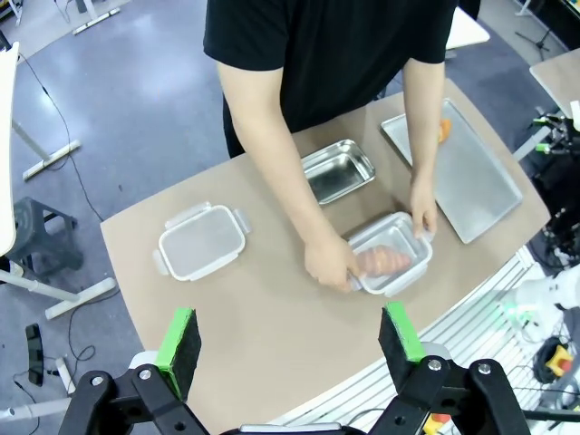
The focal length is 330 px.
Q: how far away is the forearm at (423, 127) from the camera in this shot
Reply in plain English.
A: The forearm at (423, 127) sits 67.7 cm from the camera.
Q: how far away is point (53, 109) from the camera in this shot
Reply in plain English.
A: Point (53, 109) sits 193.3 cm from the camera.
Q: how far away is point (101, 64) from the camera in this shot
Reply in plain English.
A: Point (101, 64) sits 210.2 cm from the camera.
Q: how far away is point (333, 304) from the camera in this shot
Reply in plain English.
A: Point (333, 304) sits 71.2 cm from the camera.
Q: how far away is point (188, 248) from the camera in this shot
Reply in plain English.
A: Point (188, 248) sits 73.3 cm from the camera.
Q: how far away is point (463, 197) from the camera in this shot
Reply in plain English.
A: Point (463, 197) sits 82.7 cm from the camera.
